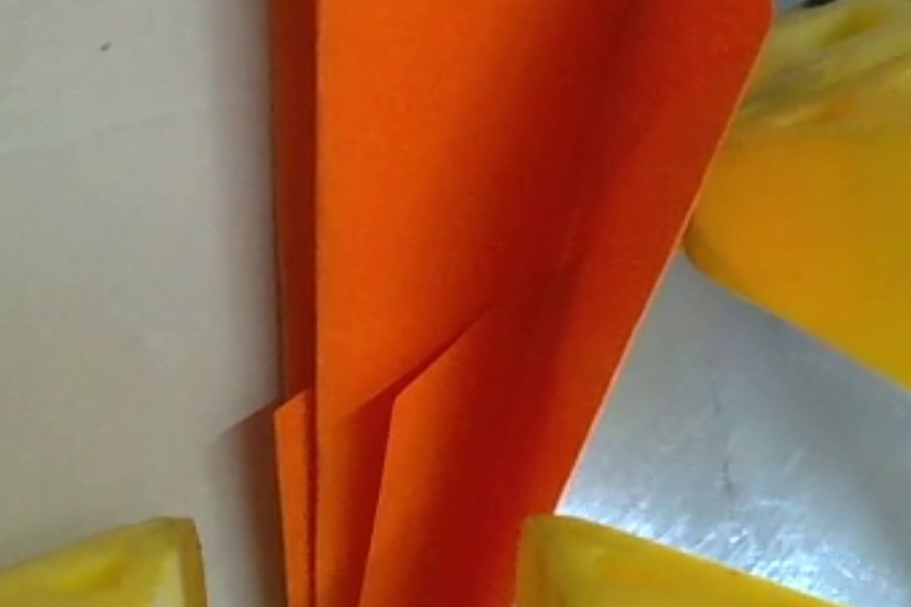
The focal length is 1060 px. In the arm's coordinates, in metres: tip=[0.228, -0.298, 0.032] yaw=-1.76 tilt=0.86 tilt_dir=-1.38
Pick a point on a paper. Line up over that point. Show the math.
Paper: pixel (530, 20)
Spot straight below the gripper: (238, 513)
Gap right in the picture ≈ 0.037 m
Gap up in the picture ≈ 0.048 m
Picture right, in the arm's axes = (cos(yaw), sin(yaw)) = (cos(-1.76), sin(-1.76)) = (-0.188, -0.982)
Picture up, in the arm's axes = (-sin(yaw), cos(yaw)) = (0.982, -0.188)
Move = gap right · picture right + gap up · picture up = 0.037 · (-0.188, -0.982) + 0.048 · (0.982, -0.188) = (0.040, -0.045) m
Target = tip + move = (0.228, -0.298) + (0.040, -0.045) = (0.268, -0.343) m
Distance to move = √(0.040² + (-0.045)²) = 0.060 m
Lined up to begin with (within 0.02 m)? 0.060 ≥ 0.02, so no
